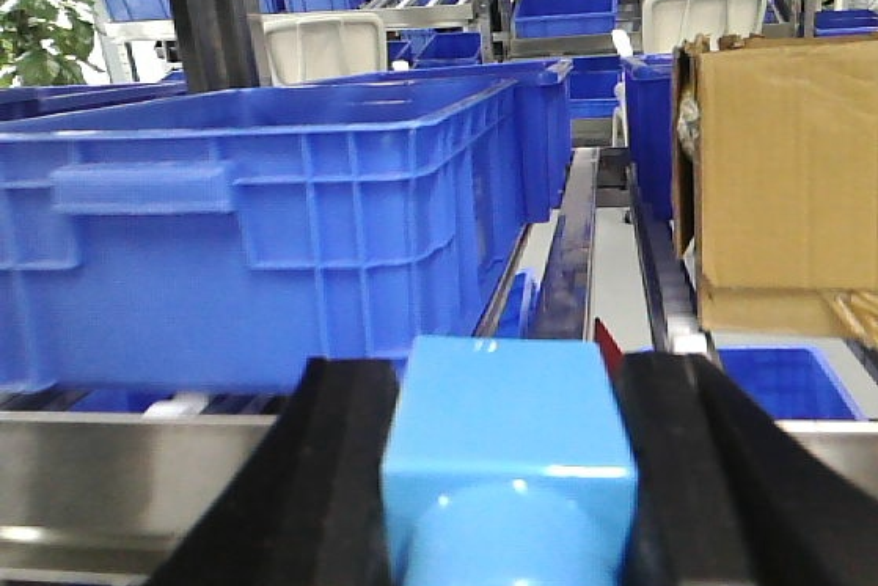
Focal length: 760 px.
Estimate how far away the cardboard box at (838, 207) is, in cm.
50.8
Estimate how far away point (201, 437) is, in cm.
41.9
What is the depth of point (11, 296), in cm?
42.3
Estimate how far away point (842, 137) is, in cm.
48.3
